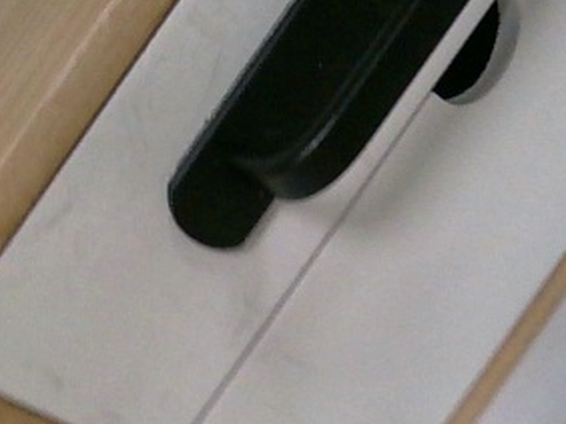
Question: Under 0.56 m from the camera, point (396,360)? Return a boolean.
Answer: true

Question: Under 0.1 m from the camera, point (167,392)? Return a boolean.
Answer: false

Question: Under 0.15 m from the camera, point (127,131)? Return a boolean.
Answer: false

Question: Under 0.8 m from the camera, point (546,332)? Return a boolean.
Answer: true

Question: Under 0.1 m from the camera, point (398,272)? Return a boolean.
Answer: false

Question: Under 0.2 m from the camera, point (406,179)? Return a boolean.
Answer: false

